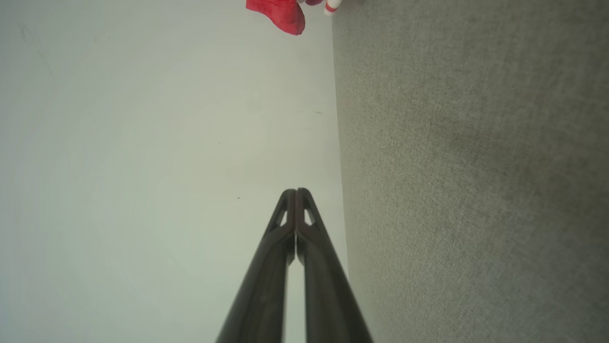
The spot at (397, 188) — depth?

8.3 inches.

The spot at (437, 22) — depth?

5.1 inches.

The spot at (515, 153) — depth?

4.0 inches.

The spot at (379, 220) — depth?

10.5 inches.

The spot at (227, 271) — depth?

28.1 inches.

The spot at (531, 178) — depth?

3.8 inches.

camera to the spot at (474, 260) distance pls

5.3 inches.

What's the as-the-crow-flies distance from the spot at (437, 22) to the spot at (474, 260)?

5.5 inches.

